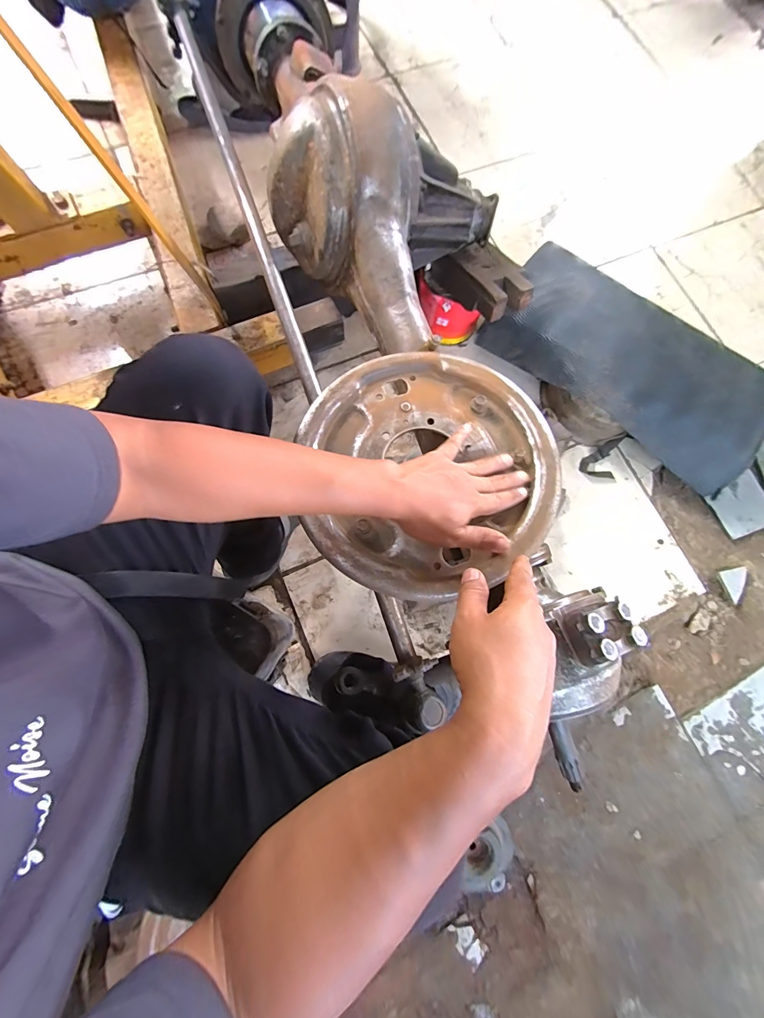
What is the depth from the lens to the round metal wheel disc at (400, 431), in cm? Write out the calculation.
Opposite edges: (295, 439), (555, 439)
Physical size across the view ≈ 29.8 cm
Size in pixels = 555 - 295 = 260 px
Focal length ≈ 370 px
Depth = focal length · physical size / size in pixels = 370 · 29.8 / 260 = 42.4 cm
